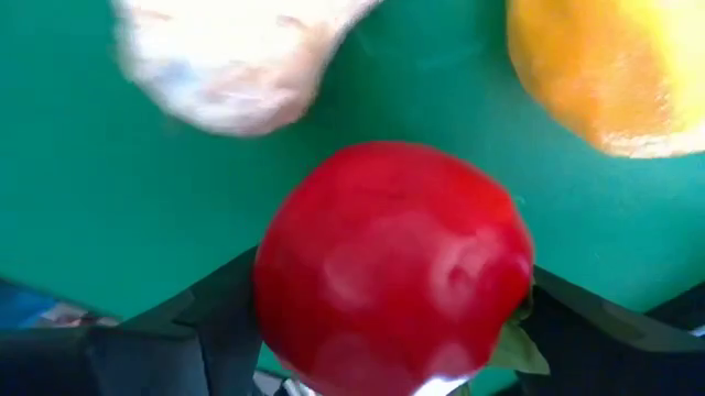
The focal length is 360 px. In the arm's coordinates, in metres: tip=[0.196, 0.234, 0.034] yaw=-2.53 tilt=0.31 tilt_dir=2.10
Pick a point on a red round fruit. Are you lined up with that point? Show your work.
Red round fruit: pixel (393, 262)
Spot straight below the gripper: (383, 197)
Offset right in the image ≈ -0.002 m
Offset up in the image ≈ 0.028 m (measured parallel to the ground, though from here the point appears below the landing spot)
Image right, in the arm's axes = (cos(yaw), sin(yaw)) = (cos(-2.53), sin(-2.53)) = (-0.819, -0.574)
Image up, in the arm's axes = (-sin(yaw), cos(yaw)) = (0.574, -0.819)
Move = offset right · image right + offset up · image up = -0.002 · (-0.819, -0.574) + 0.028 · (0.574, -0.819) = (0.018, -0.022) m
New position = tip + move = (0.196, 0.234) + (0.018, -0.022) = (0.214, 0.212) m
Length of the move = √(0.018² + (-0.022)²) = 0.028 m
Lined up (within 0.02 m)? 0.028 ≥ 0.02, so no
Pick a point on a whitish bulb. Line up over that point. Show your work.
Whitish bulb: pixel (226, 59)
Spot straight below the gripper: (383, 197)
Offset right in the image ≈ -0.036 m
Offset up in the image ≈ 0.060 m
Image right, in the arm's axes = (cos(yaw), sin(yaw)) = (cos(-2.53), sin(-2.53)) = (-0.819, -0.574)
Image up, in the arm's axes = (-sin(yaw), cos(yaw)) = (0.574, -0.819)
Move = offset right · image right + offset up · image up = -0.036 · (-0.819, -0.574) + 0.060 · (0.574, -0.819) = (0.064, -0.028) m
New position = tip + move = (0.196, 0.234) + (0.064, -0.028) = (0.260, 0.206) m
Length of the move = √(0.064² + (-0.028)²) = 0.070 m
Already lined up (within 0.02 m)? 0.070 ≥ 0.02, so no
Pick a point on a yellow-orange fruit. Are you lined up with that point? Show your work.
Yellow-orange fruit: pixel (606, 66)
Spot straight below the gripper: (383, 197)
Offset right in the image ≈ 0.038 m
Offset up in the image ≈ 0.060 m
Image right, in the arm's axes = (cos(yaw), sin(yaw)) = (cos(-2.53), sin(-2.53)) = (-0.819, -0.574)
Image up, in the arm's axes = (-sin(yaw), cos(yaw)) = (0.574, -0.819)
Move = offset right · image right + offset up · image up = 0.038 · (-0.819, -0.574) + 0.060 · (0.574, -0.819) = (0.003, -0.071) m
New position = tip + move = (0.196, 0.234) + (0.003, -0.071) = (0.199, 0.163) m
Length of the move = √(0.003² + (-0.071)²) = 0.071 m
Lined up (within 0.02 m)? 0.071 ≥ 0.02, so no
